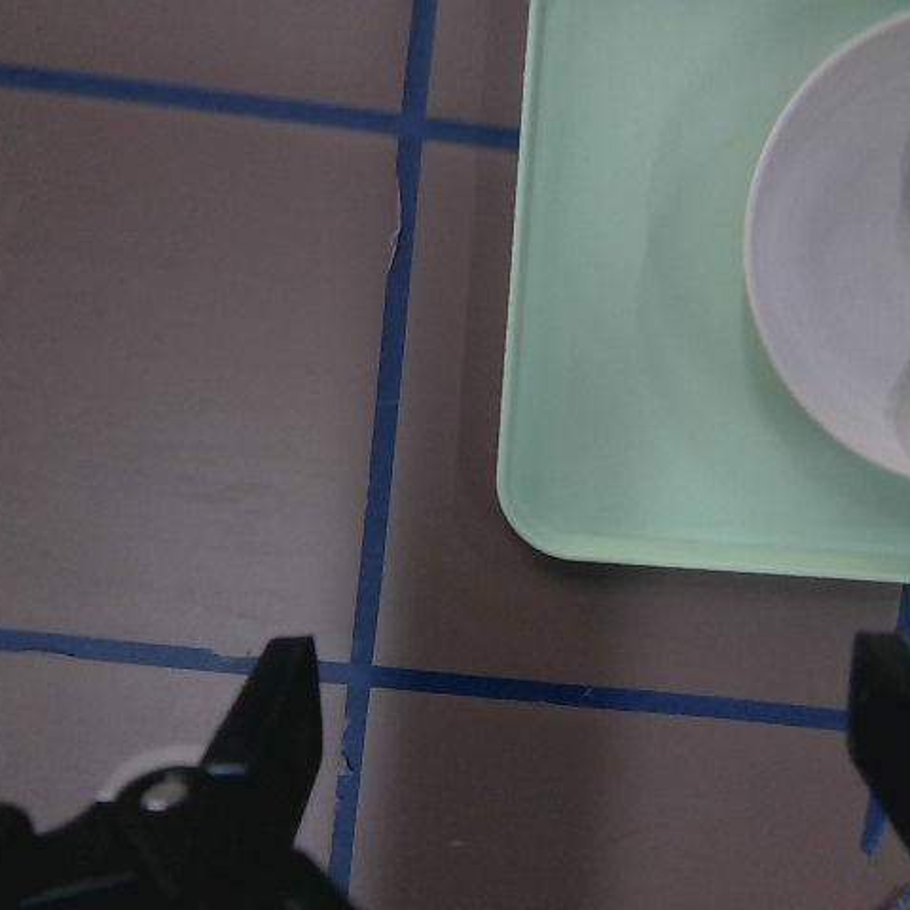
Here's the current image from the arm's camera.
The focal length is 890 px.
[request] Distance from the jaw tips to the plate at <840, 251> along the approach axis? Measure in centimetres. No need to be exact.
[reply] 24 cm.
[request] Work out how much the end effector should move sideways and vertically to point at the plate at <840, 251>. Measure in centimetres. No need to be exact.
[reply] Correction is 12 cm to the right and 8 cm up.
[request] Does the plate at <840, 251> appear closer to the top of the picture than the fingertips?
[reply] Yes.
